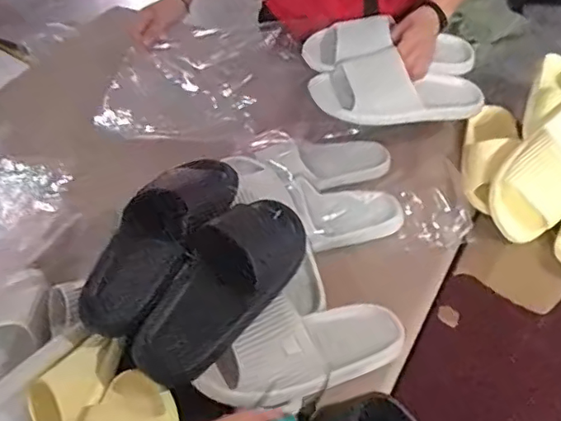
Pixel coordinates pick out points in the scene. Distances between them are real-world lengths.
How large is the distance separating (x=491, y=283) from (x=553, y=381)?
0.145 metres

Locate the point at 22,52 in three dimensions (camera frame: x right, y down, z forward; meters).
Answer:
(-0.740, -0.453, 1.691)

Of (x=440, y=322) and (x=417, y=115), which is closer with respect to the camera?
(x=440, y=322)

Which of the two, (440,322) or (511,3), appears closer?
(440,322)

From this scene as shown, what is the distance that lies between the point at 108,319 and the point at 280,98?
1.602ft

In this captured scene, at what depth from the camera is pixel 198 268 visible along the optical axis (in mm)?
674

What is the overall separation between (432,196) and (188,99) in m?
0.455

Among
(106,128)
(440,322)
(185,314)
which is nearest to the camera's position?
(185,314)

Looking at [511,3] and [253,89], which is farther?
[511,3]

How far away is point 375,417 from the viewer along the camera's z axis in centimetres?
49.4

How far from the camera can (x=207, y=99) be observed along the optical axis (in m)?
1.006

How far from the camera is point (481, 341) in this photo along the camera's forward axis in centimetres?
75.5

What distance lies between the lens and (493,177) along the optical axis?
2.837 feet

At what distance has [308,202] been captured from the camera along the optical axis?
0.873m

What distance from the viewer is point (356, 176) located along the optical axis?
0.924 metres

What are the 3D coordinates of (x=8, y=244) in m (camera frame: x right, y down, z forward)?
(-0.412, 0.052, 0.892)

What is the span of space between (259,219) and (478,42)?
188.3cm

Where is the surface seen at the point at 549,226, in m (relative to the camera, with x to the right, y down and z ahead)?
(0.377, 0.022, 0.824)

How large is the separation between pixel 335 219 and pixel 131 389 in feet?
1.196

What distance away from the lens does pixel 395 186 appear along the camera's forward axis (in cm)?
88.5

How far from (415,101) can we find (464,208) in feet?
0.583

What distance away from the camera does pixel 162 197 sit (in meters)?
0.704

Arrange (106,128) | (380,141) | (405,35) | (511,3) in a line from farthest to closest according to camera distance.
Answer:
(511,3) > (106,128) > (380,141) > (405,35)
